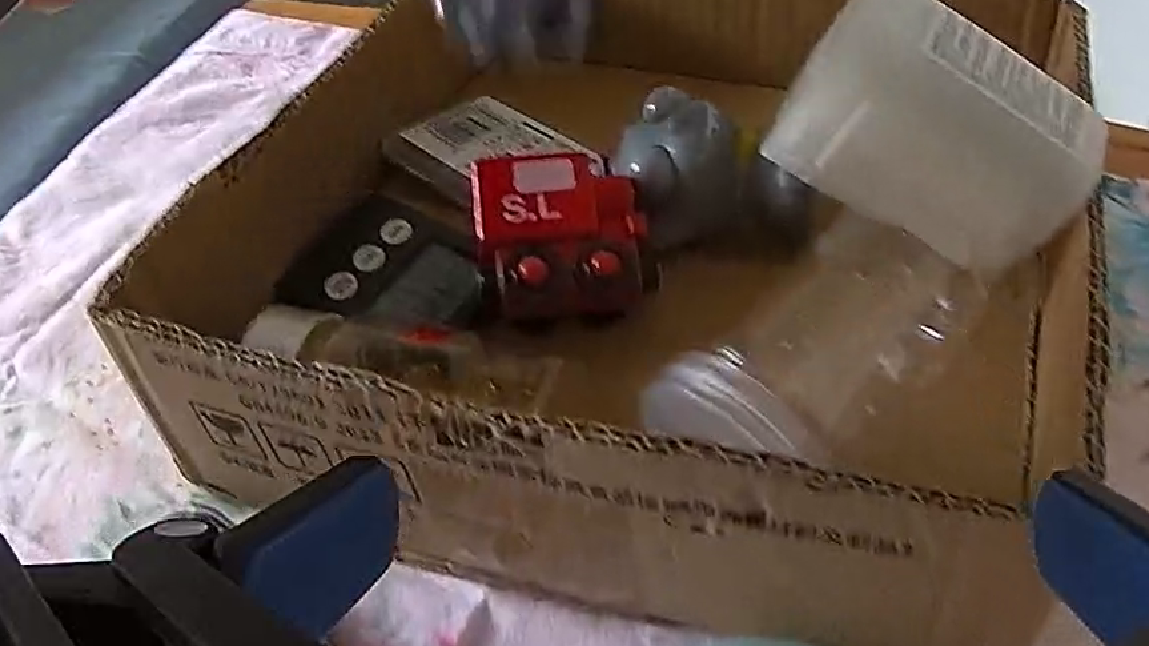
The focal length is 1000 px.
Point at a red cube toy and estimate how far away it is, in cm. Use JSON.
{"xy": [557, 227], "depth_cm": 28.5}
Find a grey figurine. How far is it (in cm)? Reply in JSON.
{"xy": [698, 185], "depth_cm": 30.7}
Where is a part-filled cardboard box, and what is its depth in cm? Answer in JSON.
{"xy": [904, 564], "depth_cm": 19.5}
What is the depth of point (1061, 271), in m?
0.272
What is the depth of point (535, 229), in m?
0.283
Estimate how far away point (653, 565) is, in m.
0.220
